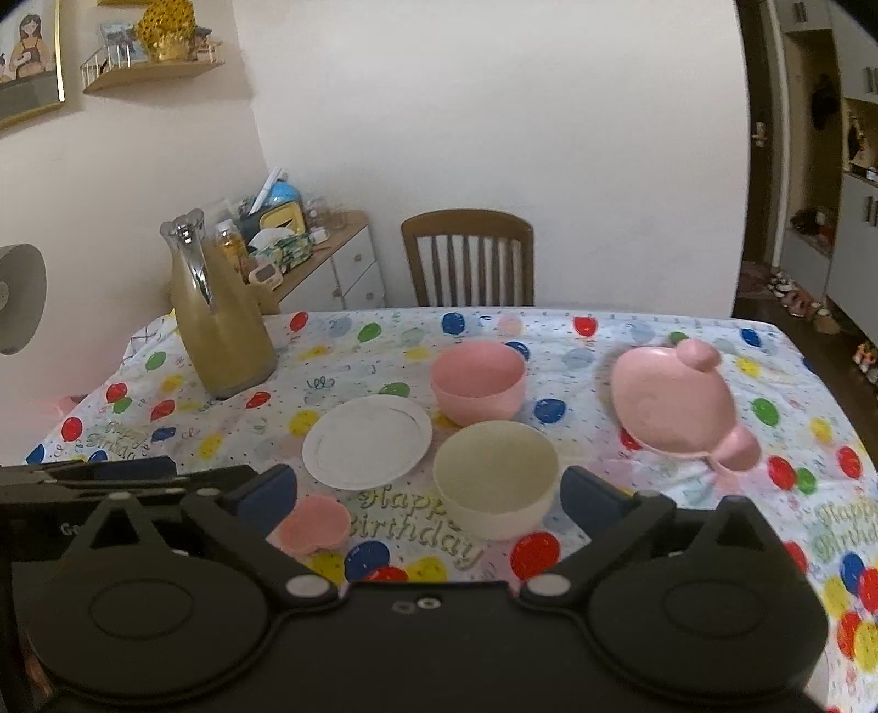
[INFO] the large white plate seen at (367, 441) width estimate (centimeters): 16
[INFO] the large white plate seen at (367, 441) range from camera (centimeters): 47
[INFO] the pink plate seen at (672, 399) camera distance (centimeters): 45
